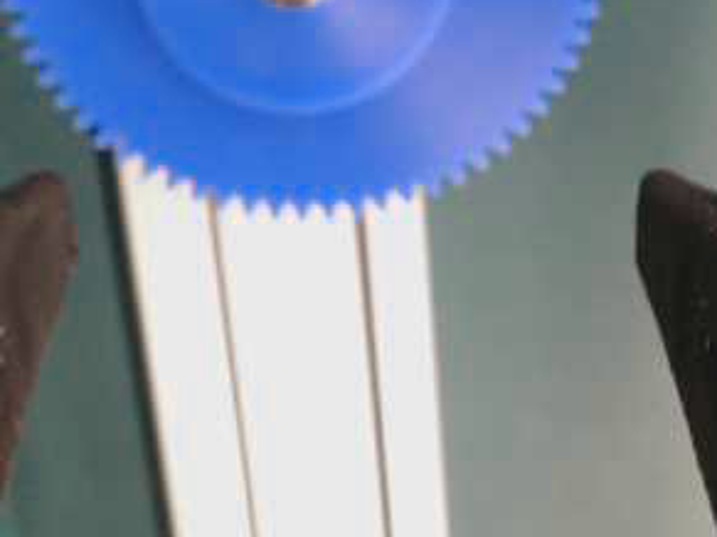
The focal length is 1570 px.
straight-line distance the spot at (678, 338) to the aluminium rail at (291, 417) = 22 cm
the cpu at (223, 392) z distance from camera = can't see any cpu
